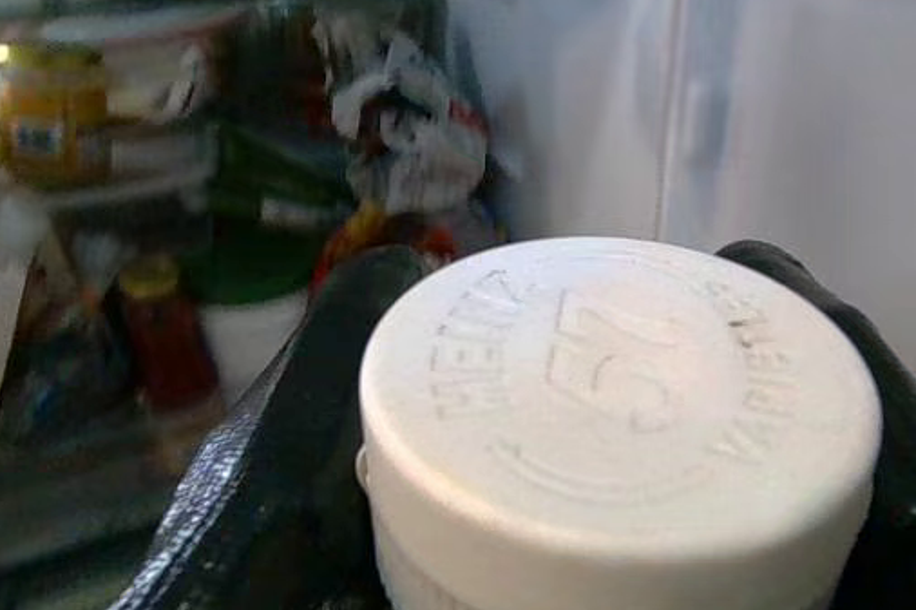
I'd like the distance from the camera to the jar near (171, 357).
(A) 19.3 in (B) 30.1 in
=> A
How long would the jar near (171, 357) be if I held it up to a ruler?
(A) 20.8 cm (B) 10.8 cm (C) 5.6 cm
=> B
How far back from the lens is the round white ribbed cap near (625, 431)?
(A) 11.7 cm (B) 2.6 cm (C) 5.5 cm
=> C
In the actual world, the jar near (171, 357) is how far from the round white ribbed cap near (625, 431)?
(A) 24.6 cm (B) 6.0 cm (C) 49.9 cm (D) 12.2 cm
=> C
